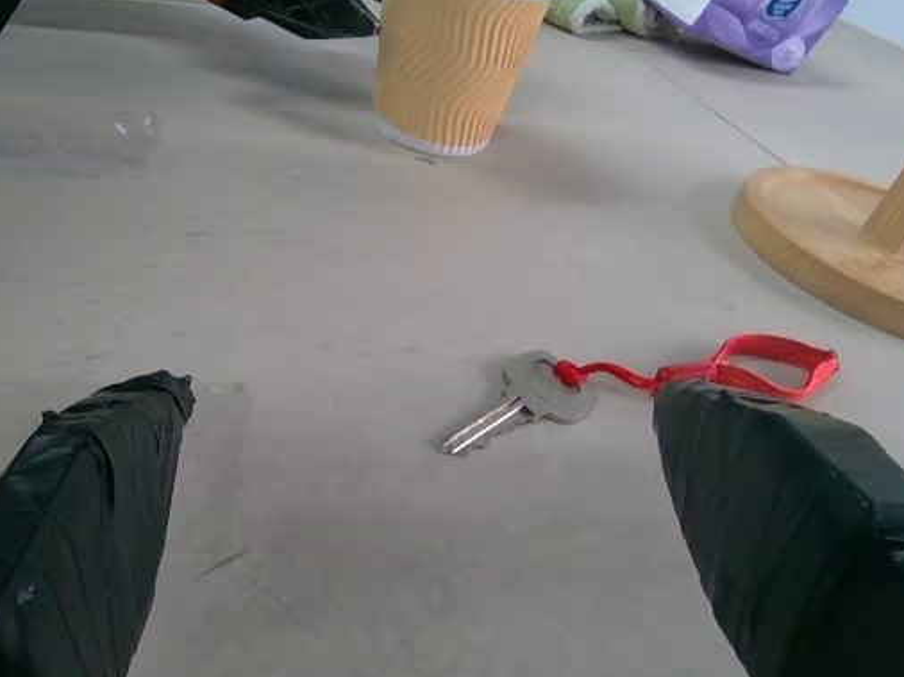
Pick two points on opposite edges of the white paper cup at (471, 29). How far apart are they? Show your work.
Real size ≈ 6.2 cm
Edge pixels: (382, 23), (537, 35)
Size in the image = √((537 − 382)² + (35 − 23)²) = 155 px
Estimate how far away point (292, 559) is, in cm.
14.4
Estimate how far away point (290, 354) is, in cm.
19.1
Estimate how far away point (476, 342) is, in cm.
20.7
